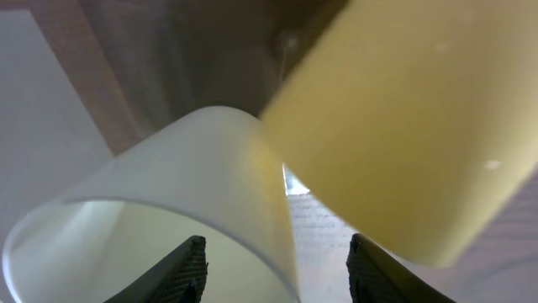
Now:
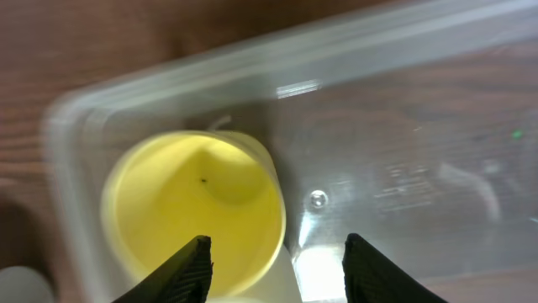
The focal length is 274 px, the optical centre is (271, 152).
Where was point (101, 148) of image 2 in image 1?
out of view
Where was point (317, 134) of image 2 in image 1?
out of view
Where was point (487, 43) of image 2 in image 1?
out of view
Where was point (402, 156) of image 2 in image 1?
out of view
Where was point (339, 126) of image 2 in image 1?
out of view
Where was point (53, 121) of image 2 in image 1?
out of view
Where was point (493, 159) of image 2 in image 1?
out of view
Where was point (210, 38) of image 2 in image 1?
out of view
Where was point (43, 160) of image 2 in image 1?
out of view
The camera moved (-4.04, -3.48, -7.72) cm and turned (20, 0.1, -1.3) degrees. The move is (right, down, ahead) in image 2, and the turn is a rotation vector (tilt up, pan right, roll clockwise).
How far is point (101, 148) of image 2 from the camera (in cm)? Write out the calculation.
Match in image 1: out of view, so can't triangulate
Depth ≈ 21.2 cm
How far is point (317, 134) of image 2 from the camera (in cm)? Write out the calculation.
Match in image 1: out of view, so can't triangulate
Depth ≈ 19.6 cm
